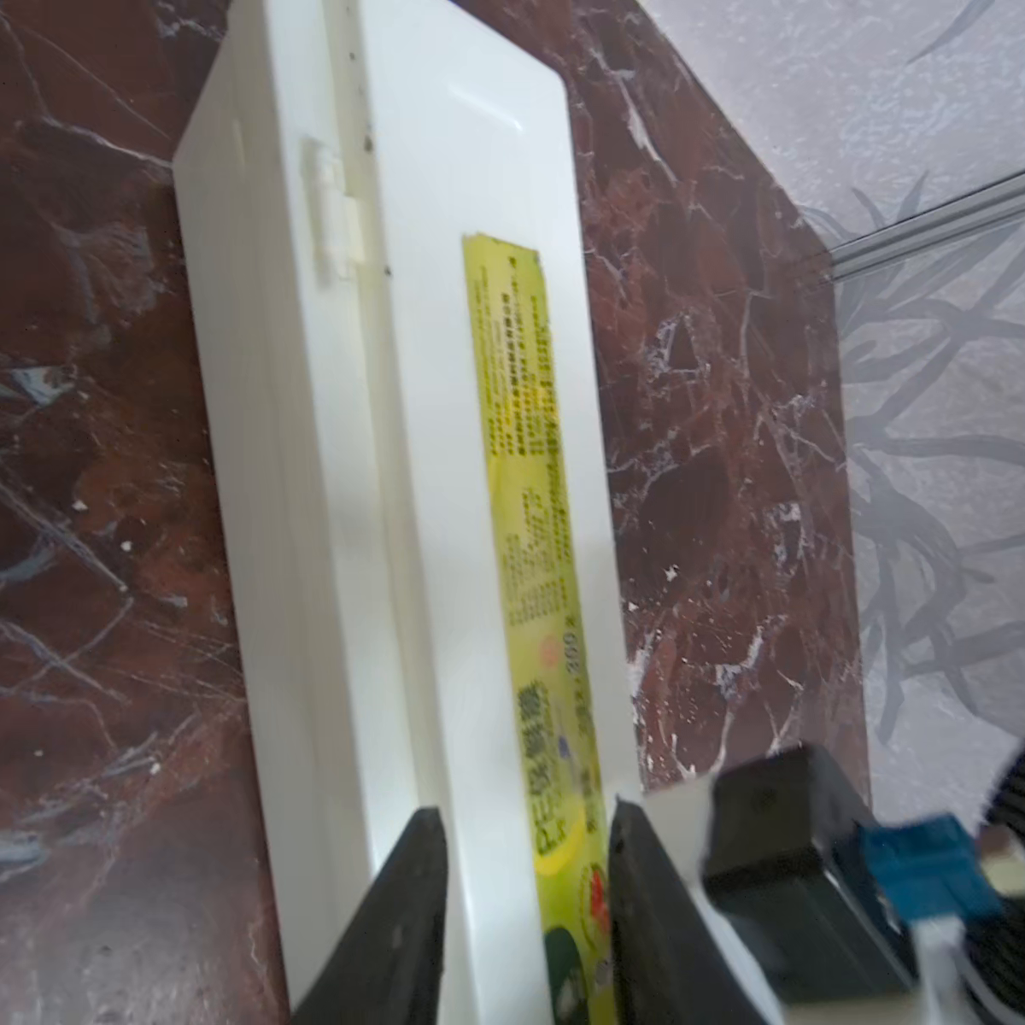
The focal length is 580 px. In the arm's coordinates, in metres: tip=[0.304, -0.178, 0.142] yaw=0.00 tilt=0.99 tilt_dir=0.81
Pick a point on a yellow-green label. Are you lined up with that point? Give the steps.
Yellow-green label: at (532, 497)
Spot straight below the gripper: (352, 774)
Error right in the image ≈ 0.041 m
Error up in the image ≈ 0.064 m
Image right, in the arm's axes = (cos(yaw), sin(yaw)) = (cos(0.00), sin(0.00)) = (1.000, 0.000)
Image up, in the arm's axes = (-sin(yaw), cos(yaw)) = (0.000, 1.000)
Move = error right × image right + error up × image up = 0.041 × (1.000, 0.000) + 0.064 × (0.000, 1.000) = (0.041, 0.064) m
New position = tip + move = (0.304, -0.178) + (0.041, 0.064) = (0.345, -0.114) m
Length of the move = √(0.041² + 0.064²) = 0.076 m
Lined up (within 0.02 m)? 0.076 ≥ 0.02, so no
